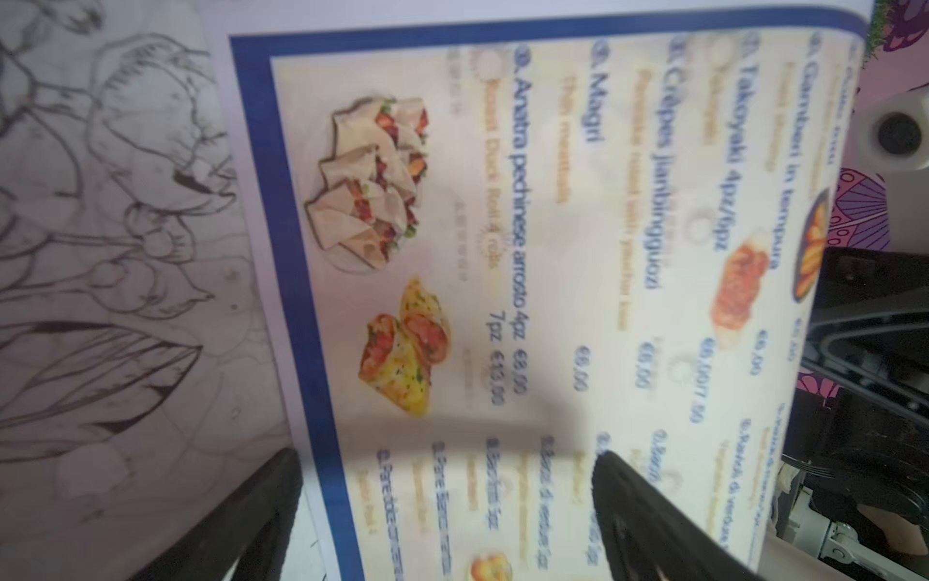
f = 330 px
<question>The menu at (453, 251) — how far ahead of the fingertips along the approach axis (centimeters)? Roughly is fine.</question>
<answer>Around 2 cm to go.</answer>
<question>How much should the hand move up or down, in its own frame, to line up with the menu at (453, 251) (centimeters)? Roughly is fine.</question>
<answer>You'd move 6 cm up.</answer>
